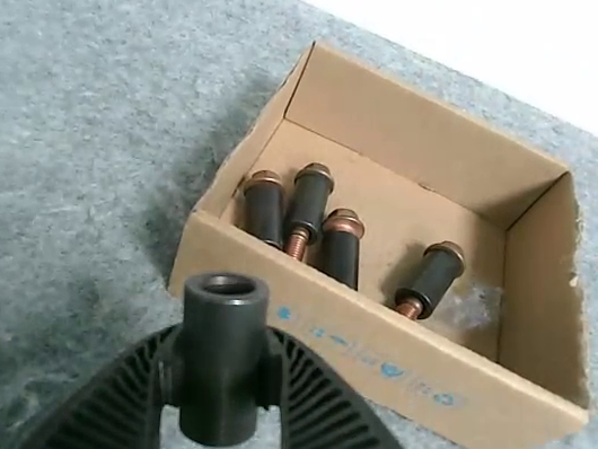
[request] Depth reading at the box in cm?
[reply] 18.6
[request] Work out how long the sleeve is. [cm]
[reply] 3.9
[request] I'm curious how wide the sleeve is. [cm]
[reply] 1.9
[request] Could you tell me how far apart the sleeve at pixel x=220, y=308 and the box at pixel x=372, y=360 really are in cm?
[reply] 10.0
